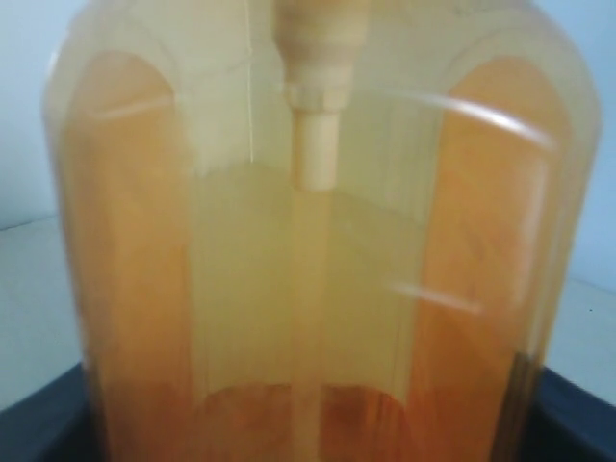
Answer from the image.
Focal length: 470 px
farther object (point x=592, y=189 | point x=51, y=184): Point x=51, y=184
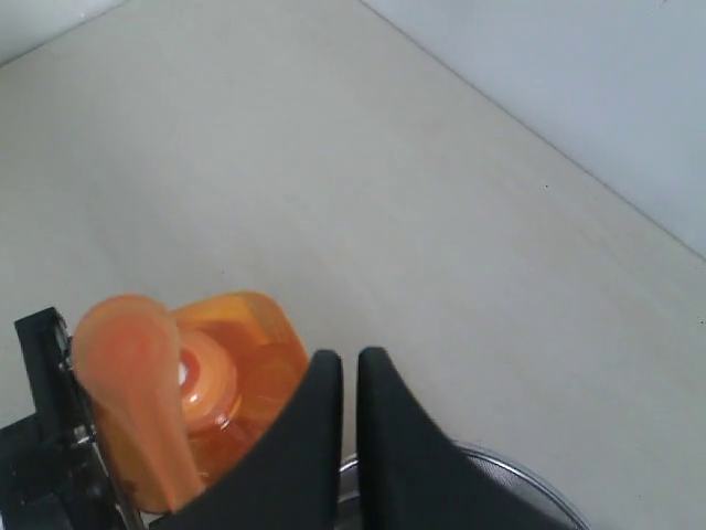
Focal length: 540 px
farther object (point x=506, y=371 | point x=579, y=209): Point x=579, y=209
